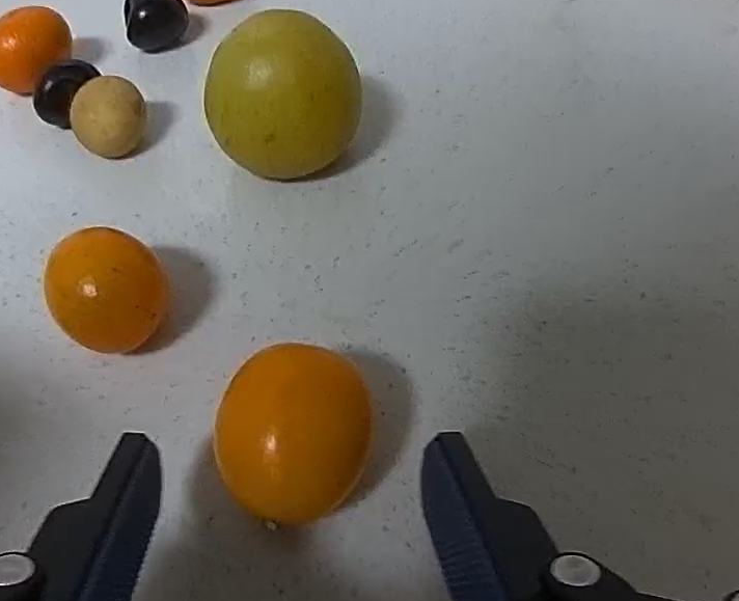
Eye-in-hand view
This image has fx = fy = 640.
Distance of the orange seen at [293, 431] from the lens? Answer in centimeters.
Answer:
11.6 centimeters from the camera.
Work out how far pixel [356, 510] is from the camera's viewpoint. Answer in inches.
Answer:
It's roughly 5.2 inches from the lens.
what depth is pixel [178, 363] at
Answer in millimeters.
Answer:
Somewhere near 155 millimeters.
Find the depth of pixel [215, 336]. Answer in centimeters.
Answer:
It's about 16.0 centimeters away.
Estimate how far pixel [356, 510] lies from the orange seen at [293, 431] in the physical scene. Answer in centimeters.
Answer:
It's about 2.9 centimeters.
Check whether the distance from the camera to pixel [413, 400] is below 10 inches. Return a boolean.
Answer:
true
